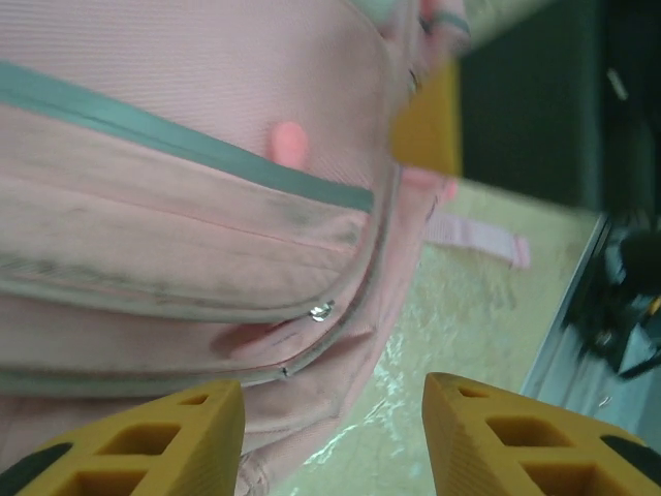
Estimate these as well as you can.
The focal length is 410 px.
- estimated 3D distance, point 387,408 to point 545,430: 17.5 centimeters
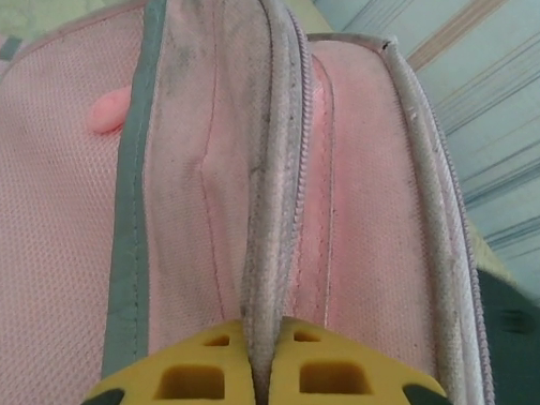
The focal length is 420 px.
- estimated 3D distance, point 226,385 to point 511,208: 68.0 centimeters
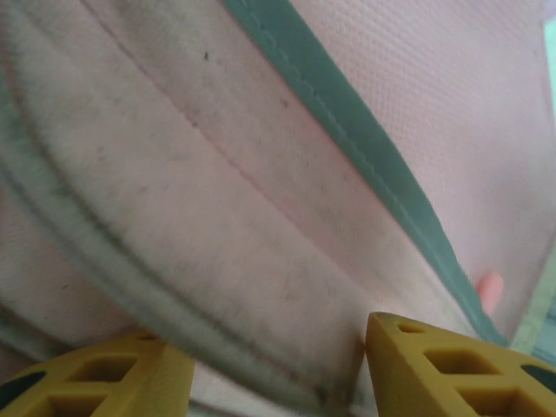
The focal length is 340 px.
- estimated 3D distance, point 422,364 to point 129,387: 5.4 centimeters
